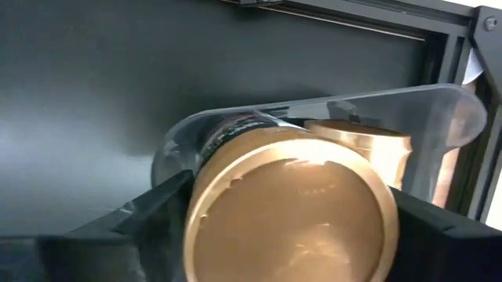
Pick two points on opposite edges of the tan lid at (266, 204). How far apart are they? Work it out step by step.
True size ≈ 5.5 cm
Opposite edges: (190, 204), (394, 204)
Apparent size = 394 - 190 = 204 px
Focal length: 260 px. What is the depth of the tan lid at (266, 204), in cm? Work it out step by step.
Distance from the camera = focal length × true size / apparent size = 260 × 5.5 / 204 = 7.0 cm
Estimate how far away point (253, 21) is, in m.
0.165
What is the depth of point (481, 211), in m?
0.207
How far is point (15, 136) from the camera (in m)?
0.157
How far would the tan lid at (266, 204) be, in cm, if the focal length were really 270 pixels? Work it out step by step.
Distance from the camera = focal length × true size / apparent size = 270 × 5.5 / 204 = 7.3 cm
